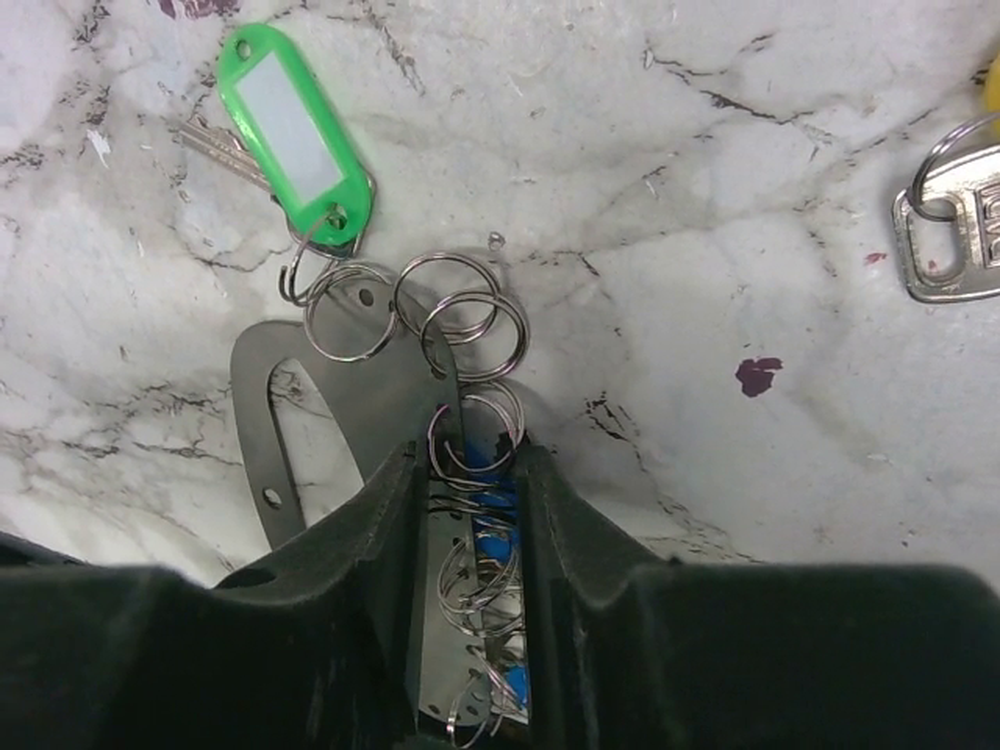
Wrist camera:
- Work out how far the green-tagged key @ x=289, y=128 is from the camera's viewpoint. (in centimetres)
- roughly 13.6 centimetres
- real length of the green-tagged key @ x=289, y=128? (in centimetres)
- roughly 4.9 centimetres
